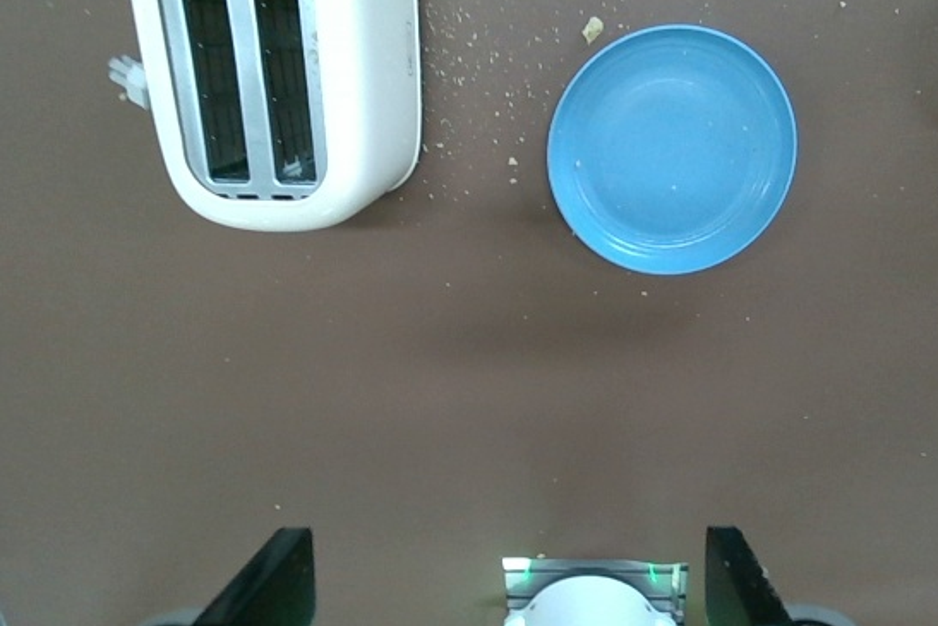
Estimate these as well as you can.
Q: gripper-frame offset to the white toaster?
A: 0.161 m to the left, then 0.191 m up, then 0.251 m forward
Q: Give the lateral move that would center the gripper on the blue plate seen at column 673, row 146.
A: 0.107 m to the right
Q: What forward advance puts the fingertips level with the blue plate?
A: approximately 0.395 m
Q: Gripper-frame vertical error to the blue plate?
A: 0.146 m up
